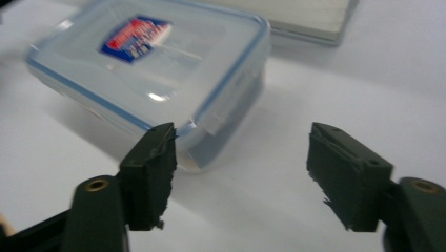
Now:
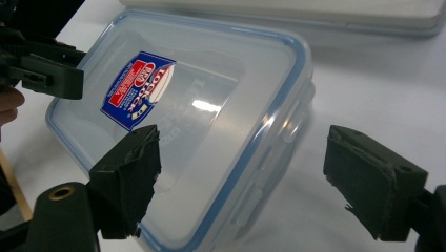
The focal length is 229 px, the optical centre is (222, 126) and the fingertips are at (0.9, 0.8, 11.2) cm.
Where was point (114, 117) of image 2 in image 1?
[112, 54]
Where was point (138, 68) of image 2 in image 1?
[136, 24]
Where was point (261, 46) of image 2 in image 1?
[238, 21]
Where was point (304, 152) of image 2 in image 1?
[259, 109]
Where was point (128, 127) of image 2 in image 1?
[129, 62]
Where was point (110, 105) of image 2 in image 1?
[109, 47]
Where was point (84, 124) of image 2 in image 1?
[77, 61]
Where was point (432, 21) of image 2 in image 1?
[335, 35]
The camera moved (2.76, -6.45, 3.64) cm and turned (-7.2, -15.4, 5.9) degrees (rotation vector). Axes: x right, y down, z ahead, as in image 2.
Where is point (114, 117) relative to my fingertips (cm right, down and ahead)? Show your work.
Match in image 1: (112, 54)
Lens distortion: small
With the camera's turn undone = (112, 54) rotated by (7.2, 15.4, -5.9) degrees = (170, 37)
Shift in y = 37 − 117 = -80 px
Pixels from centre = 37 − 126 = -89 px
Depth = (focal length × move down − pixels from centre × move ahead) / shift = (229 × (-6.45) − (-89) × 3.64) / (-80) = (-1477.05 − (-323.96)) / (-80) = -1153.09 / (-80) = 14.4 cm
Right of the camera = (x − centre x) × depth / focal length = (114 − 222) × 14.4 / 229 = -6.8 cm
Down from the camera = (y − centre y) × depth / focal length = (117 − 126) × 14.4 / 229 = -0.6 cm
From the fingertips = (right, down, depth) − fingertips = (-6.8, -0.6, 14.4) − (0.9, 0.8, 11.2) = (-7.7, -1.4, 3.2) cm
Between the fingers? no
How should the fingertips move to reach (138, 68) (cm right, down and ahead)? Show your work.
Match in image 1: (136, 24)
Lens distortion: small
With the camera's turn undone = (136, 24) rotated by (7.2, 15.4, -5.9) degrees = (187, 2)
Shift in y = 2 − 68 = -66 px
Pixels from centre = 2 − 126 = -124 px
Depth = (focal length × move down − pixels from centre × move ahead) / shift = (229 × (-6.45) − (-124) × 3.64) / (-66) = (-1477.05 − (-451.36)) / (-66) = -1025.69 / (-66) = 15.5 cm
Right of the camera = (x − centre x) × depth / focal length = (138 − 222) × 15.5 / 229 = -5.7 cm
Down from the camera = (y − centre y) × depth / focal length = (68 − 126) × 15.5 / 229 = -3.9 cm
From the fingertips = (right, down, depth) − fingertips = (-5.7, -3.9, 15.5) − (0.9, 0.8, 11.2) = (-6.6, -4.7, 4.3) cm
Between the fingers? no
